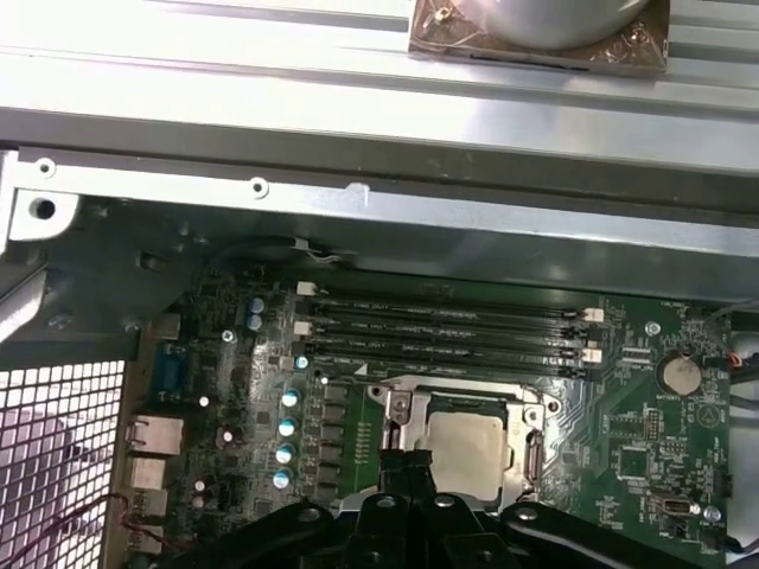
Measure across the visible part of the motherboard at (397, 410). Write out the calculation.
True size: about 30.3 cm
Endpoints: (150, 399), (727, 427)
Apparent size = sqrt((727 - 150)^2 + (427 - 399)^2) = 578 px
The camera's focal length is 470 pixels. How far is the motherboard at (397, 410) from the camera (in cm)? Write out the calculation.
Distance = focal length * true size / apparent size = 470 * 30.3 / 578 = 24.6 cm
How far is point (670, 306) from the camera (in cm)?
25.4
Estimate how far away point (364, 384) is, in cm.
25.0
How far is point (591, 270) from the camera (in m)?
0.207
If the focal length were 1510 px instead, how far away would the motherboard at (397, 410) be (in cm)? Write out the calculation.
Distance = focal length * true size / apparent size = 1510 * 30.3 / 578 = 79.2 cm
